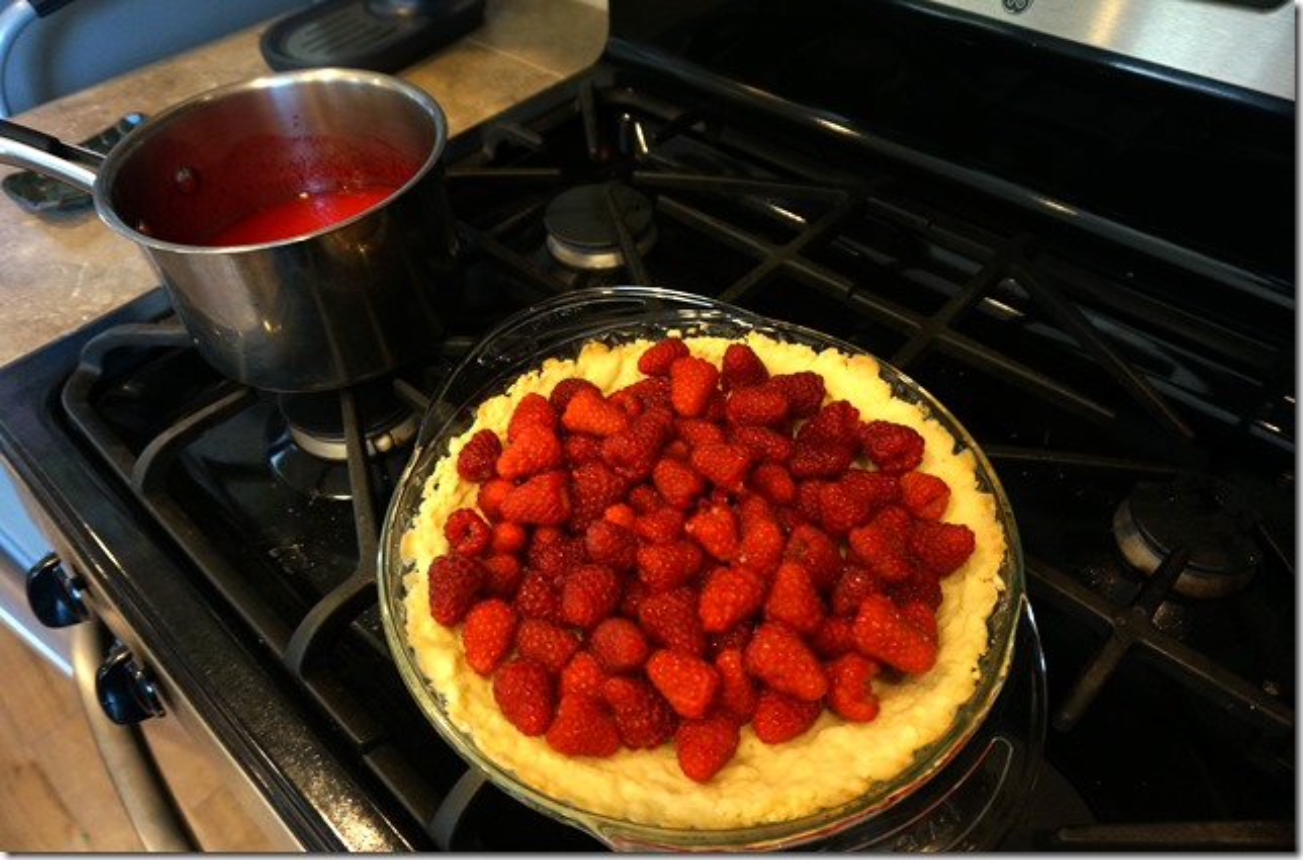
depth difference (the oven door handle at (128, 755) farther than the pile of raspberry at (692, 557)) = 8.4 centimetres.
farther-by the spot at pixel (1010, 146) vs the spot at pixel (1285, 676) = 12.8 centimetres.
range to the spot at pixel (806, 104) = 63.2 centimetres.
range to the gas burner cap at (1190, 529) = 46.2 centimetres.
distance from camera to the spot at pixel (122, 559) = 47.4 centimetres.
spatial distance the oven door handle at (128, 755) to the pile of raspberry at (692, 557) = 27.7 centimetres.
